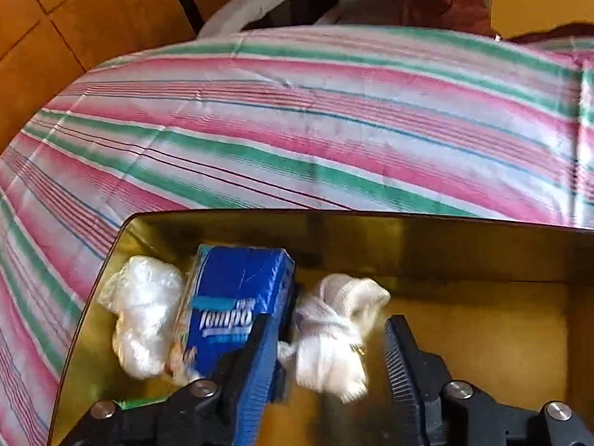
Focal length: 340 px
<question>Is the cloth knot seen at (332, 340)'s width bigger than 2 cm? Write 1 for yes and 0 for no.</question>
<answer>1</answer>
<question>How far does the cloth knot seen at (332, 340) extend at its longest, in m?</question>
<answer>0.053 m</answer>
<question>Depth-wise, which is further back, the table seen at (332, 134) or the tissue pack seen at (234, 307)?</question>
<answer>The table</answer>
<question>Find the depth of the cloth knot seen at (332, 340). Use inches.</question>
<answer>5.4 in</answer>
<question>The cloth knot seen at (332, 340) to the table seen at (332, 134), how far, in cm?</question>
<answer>14.3 cm</answer>
